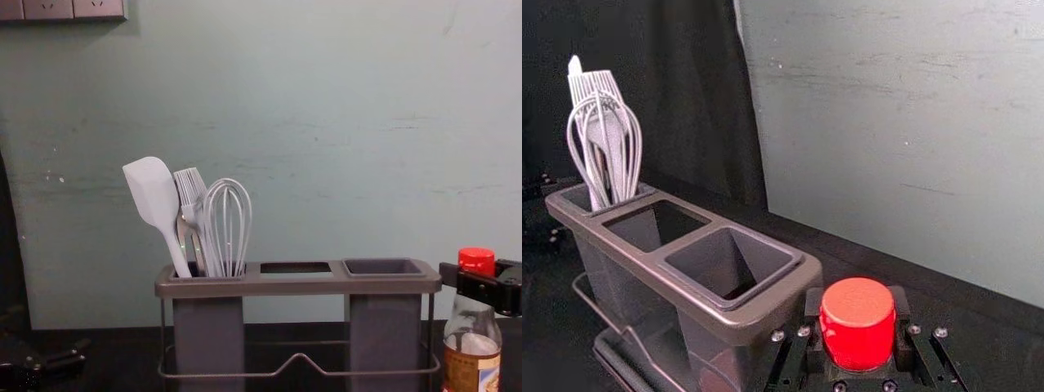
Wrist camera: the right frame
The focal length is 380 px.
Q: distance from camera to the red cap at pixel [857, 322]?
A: 12.5 cm
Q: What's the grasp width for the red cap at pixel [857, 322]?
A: 2.6 cm
